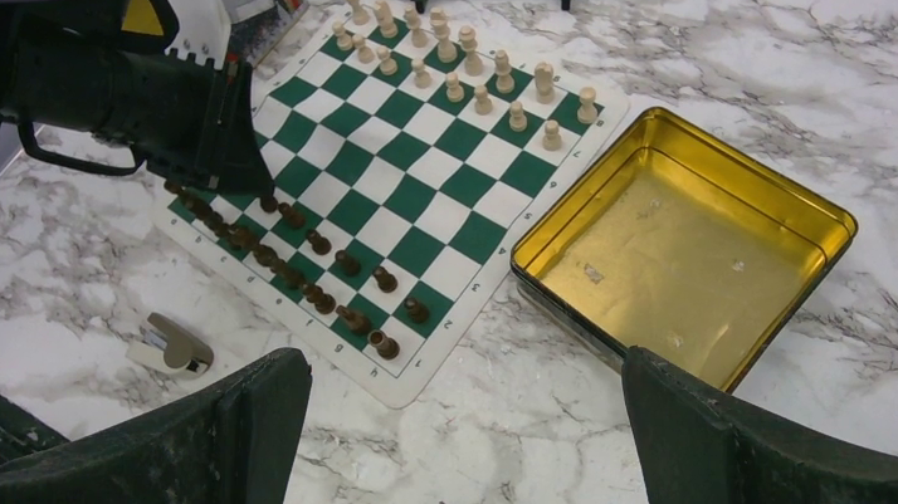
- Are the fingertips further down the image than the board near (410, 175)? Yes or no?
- Yes.
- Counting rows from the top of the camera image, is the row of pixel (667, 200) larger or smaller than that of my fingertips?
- Smaller.
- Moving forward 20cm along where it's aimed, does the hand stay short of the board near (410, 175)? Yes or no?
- Yes.
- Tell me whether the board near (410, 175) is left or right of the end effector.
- Left.
